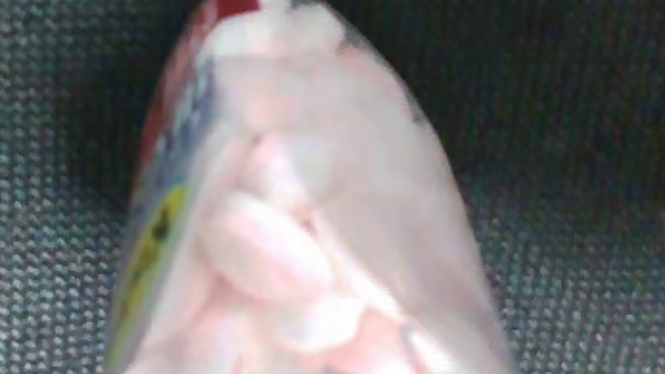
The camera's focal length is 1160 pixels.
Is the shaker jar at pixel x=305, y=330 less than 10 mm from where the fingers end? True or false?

false

